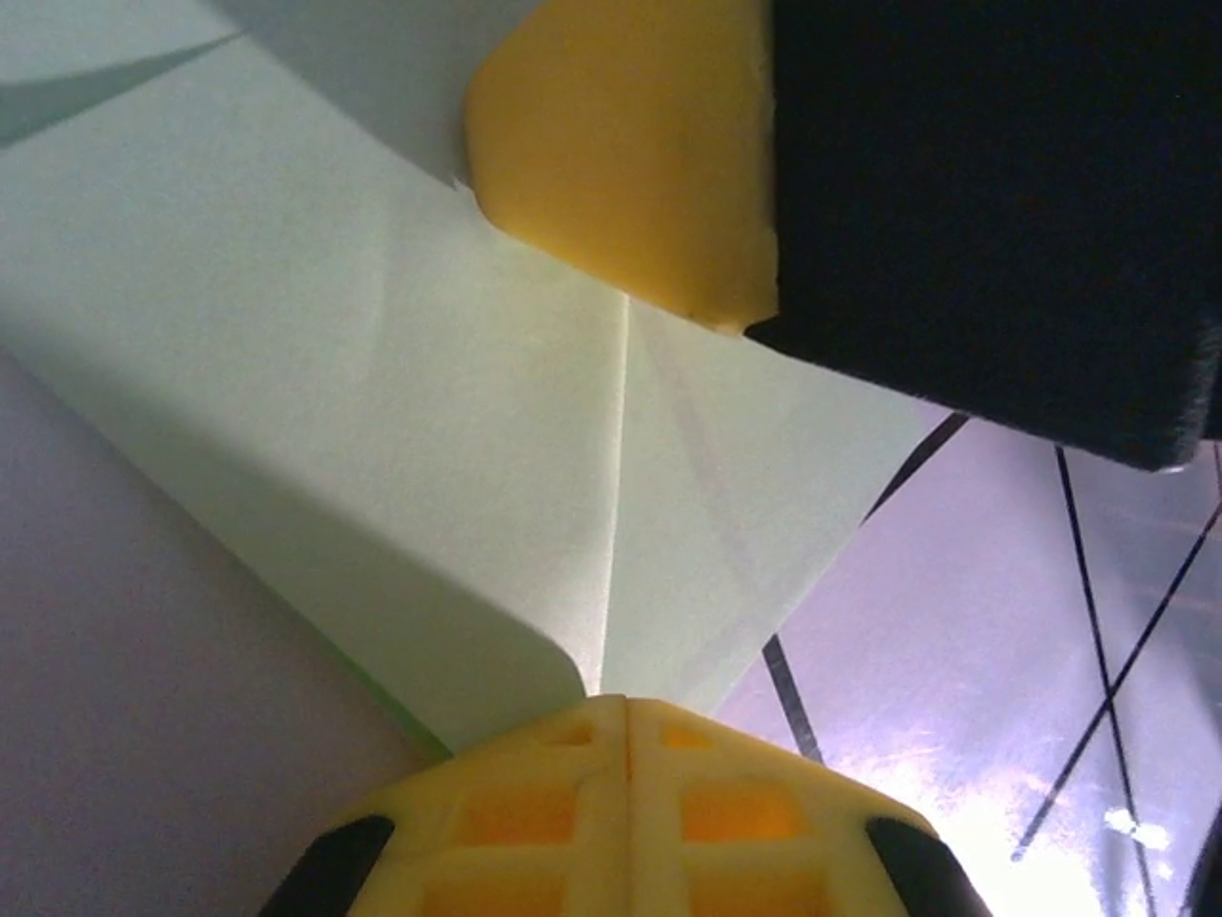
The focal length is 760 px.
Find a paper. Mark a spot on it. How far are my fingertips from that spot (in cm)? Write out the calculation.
Where the fingertips would meet: at (618, 738), depth ~ 9.4 cm
Paper: at (256, 276), depth ~ 7.1 cm
Forward = object depth - fingertip depth = 7.1 - 9.4 = -2.3 cm
Right of the fingertips ~ -3.4 cm
Down from the fingertips ~ -5.2 cm
Distance = sqrt(forward**2 + right**2 + down**2) = sqrt((-2.3)**2 + (-3.4)**2 + (-5.2)**2) = 6.6 cm
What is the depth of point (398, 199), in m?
0.079
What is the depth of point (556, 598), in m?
0.092
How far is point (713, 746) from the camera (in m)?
0.077
